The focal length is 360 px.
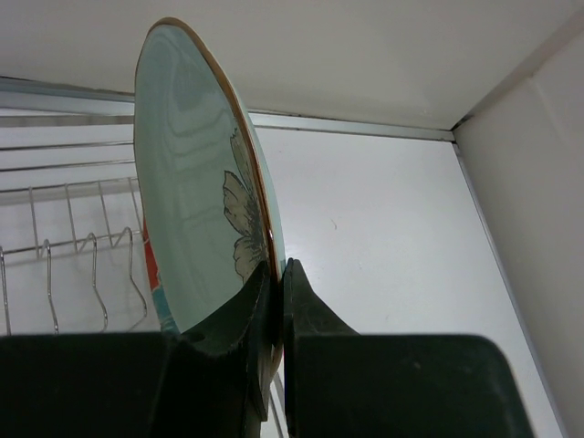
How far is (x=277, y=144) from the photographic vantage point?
1.690 feet

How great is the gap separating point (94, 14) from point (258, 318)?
0.399m

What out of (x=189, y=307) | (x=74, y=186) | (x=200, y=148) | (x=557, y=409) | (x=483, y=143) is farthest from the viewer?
(x=483, y=143)

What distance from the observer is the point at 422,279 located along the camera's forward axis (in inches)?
20.63

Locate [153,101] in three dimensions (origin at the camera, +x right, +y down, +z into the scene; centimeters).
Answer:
(-7.8, -6.7, 20.1)

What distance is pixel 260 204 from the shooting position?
0.130 metres

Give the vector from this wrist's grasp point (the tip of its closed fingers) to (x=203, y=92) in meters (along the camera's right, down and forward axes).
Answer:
(-0.037, -0.078, 0.016)

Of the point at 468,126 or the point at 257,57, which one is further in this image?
the point at 468,126

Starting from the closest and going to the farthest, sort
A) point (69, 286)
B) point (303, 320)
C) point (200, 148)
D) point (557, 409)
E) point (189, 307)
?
point (303, 320) → point (200, 148) → point (189, 307) → point (69, 286) → point (557, 409)

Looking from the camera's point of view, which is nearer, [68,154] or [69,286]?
[69,286]

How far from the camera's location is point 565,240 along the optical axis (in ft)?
1.837

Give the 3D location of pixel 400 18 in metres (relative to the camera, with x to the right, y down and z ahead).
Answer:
(0.131, -0.251, 0.442)

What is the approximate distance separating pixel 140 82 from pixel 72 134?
26.5cm

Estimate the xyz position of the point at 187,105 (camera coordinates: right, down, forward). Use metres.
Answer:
(-0.053, -0.058, 0.179)

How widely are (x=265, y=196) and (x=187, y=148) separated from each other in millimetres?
84

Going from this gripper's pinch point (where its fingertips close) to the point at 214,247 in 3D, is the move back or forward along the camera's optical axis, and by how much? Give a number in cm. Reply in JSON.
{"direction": "forward", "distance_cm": 5.2}

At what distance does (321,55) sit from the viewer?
1.541ft

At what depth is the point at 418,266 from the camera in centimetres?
53.0

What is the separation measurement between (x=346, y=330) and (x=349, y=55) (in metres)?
0.475

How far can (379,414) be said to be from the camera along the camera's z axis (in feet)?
0.096

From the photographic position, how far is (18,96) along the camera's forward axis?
0.399 meters

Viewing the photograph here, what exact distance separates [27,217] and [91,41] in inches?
7.71

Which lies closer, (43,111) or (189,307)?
(189,307)

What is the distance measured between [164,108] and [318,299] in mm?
148

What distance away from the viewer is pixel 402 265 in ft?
1.703

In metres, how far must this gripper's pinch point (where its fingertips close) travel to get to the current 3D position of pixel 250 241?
0.028

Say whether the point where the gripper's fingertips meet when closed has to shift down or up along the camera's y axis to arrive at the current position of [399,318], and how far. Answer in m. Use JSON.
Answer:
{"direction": "down", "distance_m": 0.110}
